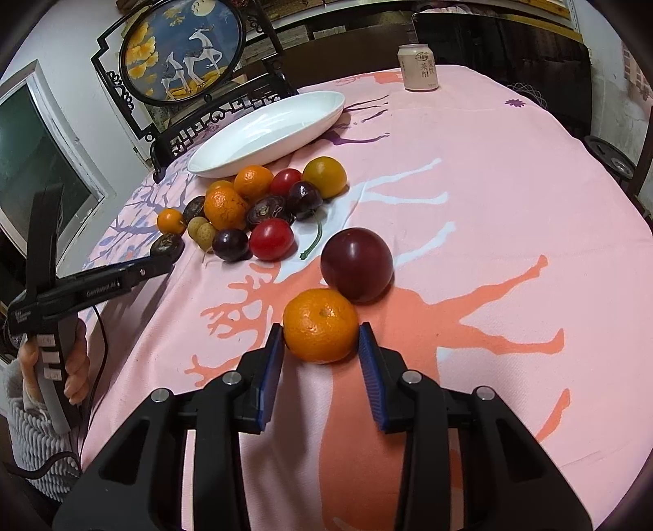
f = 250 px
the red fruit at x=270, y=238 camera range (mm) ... 171
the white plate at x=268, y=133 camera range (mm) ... 370
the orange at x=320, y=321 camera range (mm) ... 111
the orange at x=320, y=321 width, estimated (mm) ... 35
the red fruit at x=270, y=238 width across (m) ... 0.033
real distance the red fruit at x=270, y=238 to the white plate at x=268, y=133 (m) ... 0.288
